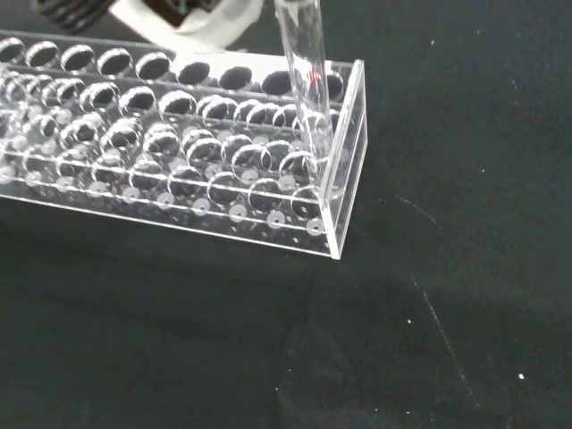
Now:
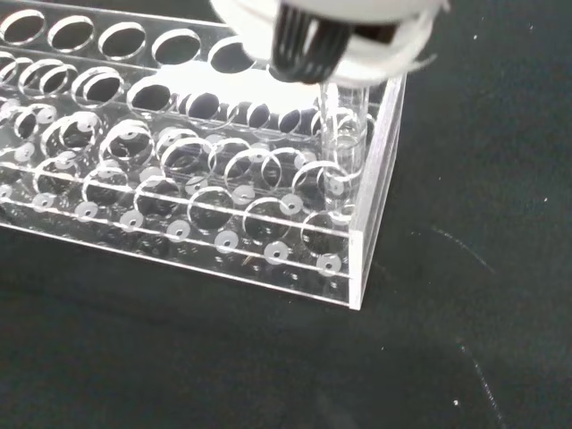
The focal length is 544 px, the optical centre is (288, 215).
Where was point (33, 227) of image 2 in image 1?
[90, 208]
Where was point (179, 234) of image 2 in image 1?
[202, 209]
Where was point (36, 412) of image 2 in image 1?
[104, 341]
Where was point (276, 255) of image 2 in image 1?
[276, 221]
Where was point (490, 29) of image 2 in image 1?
[445, 34]
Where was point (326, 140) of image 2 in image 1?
[303, 136]
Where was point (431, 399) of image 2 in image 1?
[391, 319]
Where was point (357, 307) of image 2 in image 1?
[338, 257]
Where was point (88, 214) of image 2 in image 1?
[132, 196]
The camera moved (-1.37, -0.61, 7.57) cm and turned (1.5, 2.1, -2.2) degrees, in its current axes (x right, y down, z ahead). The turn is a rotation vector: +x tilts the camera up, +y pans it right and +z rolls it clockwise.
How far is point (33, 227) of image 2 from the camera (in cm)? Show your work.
In image 1: (90, 208)
Lens distortion: small
With the camera's turn undone = (90, 208) rotated by (-1.5, -2.1, 2.2) degrees = (67, 214)
Parallax in x = 67 − 33 = 34 px
Pixels from centre = 67 − 288 = -221 px
Depth = (focal length × move right − pixels from centre × move ahead) / parallax = (544 × (-1.37) − (-221) × 7.57) / 34 = (-745.28 − (-1672.97)) / 34 = 927.69 / 34 = 27.3 cm
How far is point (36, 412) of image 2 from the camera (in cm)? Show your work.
In image 1: (104, 341)
Lens distortion: small
With the camera's turn undone = (104, 341) rotated by (-1.5, -2.1, 2.2) degrees = (75, 350)
Parallax in y = 350 − 412 = -62 px
Pixels from centre = 350 − 215 = 135 px
Depth = (focal length × move down − pixels from centre × move ahead) / parallax = (544 × (-0.61) − 135 × 7.57) / (-62) = (-331.84 − 1021.95) / (-62) = -1353.79 / (-62) = 21.8 cm
